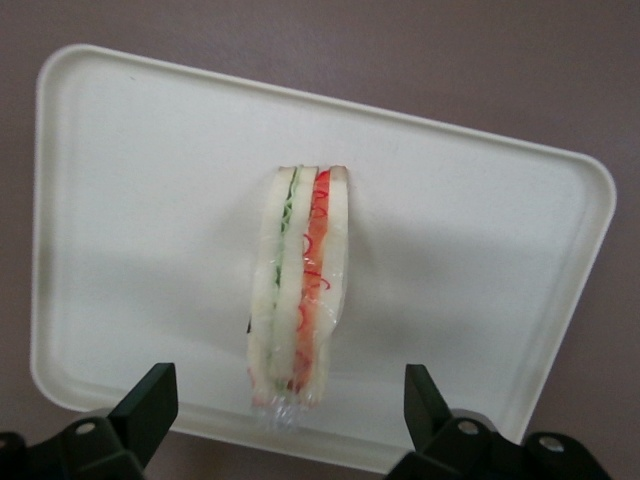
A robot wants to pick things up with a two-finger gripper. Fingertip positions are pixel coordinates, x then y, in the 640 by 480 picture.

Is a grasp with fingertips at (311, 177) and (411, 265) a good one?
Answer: No

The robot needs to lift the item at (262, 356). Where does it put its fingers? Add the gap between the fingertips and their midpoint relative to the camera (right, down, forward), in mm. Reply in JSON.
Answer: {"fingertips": [[228, 320], [363, 306]], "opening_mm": 73, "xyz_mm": [-15, 37, 209]}

